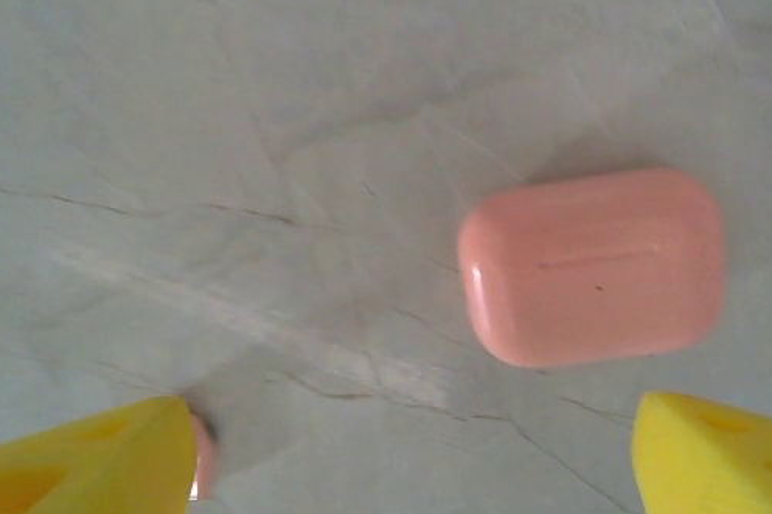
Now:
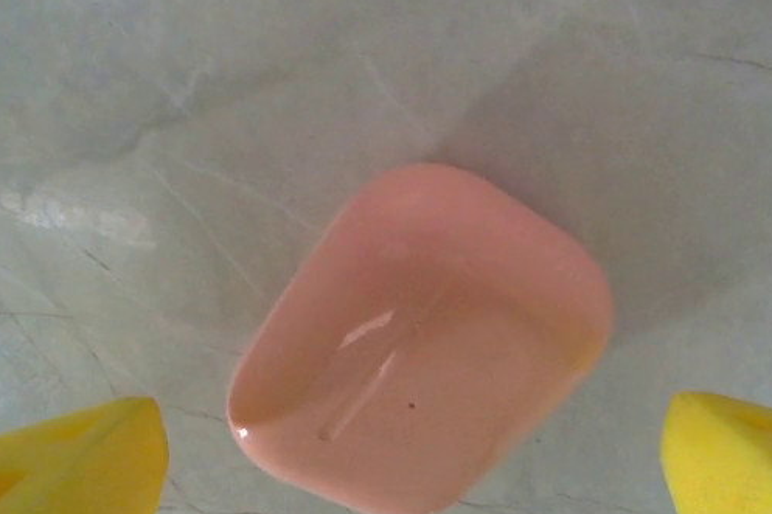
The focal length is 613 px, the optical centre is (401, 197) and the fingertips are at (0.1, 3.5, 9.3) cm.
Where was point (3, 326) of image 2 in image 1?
[293, 234]
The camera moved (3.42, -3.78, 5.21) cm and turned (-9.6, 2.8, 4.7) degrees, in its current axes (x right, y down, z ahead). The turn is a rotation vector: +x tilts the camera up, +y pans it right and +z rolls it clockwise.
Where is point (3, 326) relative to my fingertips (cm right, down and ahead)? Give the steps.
Match in image 1: (293, 234)
Lens distortion: small
Without the rotation = (293, 234) rotated by (9.6, -2.8, -4.7) degrees = (261, 141)
Parallax in x = 261 - 3 = 258 px
Pixels from centre = 261 - 401 = -140 px
Depth = (focal length × move right - pixels from centre × move ahead) / parallax = (613 × 3.42 - (-140) × 5.21) / 258 = (2096.46 - (-729.4)) / 258 = 2825.86 / 258 = 11.0 cm
Right of the camera = (x - centre x) × depth / focal length = (3 - 401) × 11.0 / 613 = -7.1 cm
Down from the camera = (y - centre y) × depth / focal length = (326 - 197) × 11.0 / 613 = 2.3 cm
From the fingertips = (right, down, depth) - fingertips = (-7.1, 2.3, 11.0) - (0.1, 3.5, 9.3) = (-7.2, -1.2, 1.7) cm
If I closed now, would that point be between the fingertips? no
